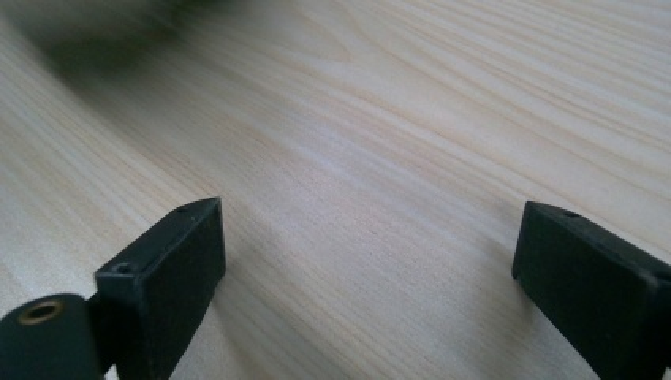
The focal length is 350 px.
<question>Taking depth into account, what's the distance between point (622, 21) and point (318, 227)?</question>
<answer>16.7 centimetres or so.</answer>
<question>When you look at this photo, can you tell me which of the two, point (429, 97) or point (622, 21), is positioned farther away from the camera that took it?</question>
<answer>It's point (622, 21).</answer>
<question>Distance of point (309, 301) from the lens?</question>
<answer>I'd say 9.7 centimetres.</answer>
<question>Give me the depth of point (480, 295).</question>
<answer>Somewhere near 9.8 centimetres.</answer>
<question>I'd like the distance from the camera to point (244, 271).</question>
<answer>The camera is 10.1 centimetres from point (244, 271).</answer>
